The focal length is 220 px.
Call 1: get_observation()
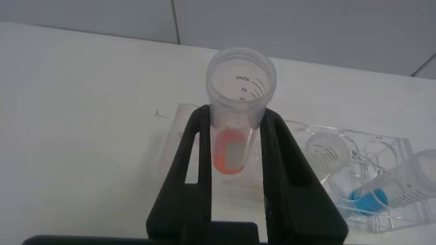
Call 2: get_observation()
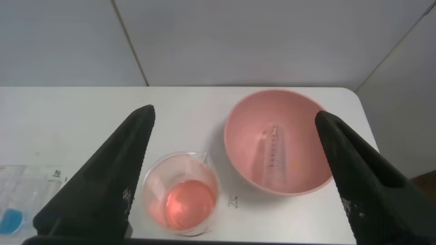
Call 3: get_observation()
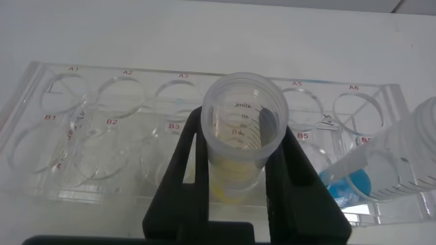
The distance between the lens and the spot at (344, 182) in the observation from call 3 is 5.2 inches.
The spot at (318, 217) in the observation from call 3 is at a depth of 2.7 inches.
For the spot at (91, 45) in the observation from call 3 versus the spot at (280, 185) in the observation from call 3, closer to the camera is the spot at (280, 185) in the observation from call 3.
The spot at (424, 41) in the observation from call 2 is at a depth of 12.4 inches.
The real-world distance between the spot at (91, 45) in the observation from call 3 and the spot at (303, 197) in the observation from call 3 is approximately 10.7 inches.
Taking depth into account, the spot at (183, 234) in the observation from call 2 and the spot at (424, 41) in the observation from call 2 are 16.9 inches apart.
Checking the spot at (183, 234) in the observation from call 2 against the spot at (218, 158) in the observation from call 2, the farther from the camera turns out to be the spot at (218, 158) in the observation from call 2.
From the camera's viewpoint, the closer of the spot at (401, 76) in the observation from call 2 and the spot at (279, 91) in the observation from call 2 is the spot at (279, 91) in the observation from call 2.
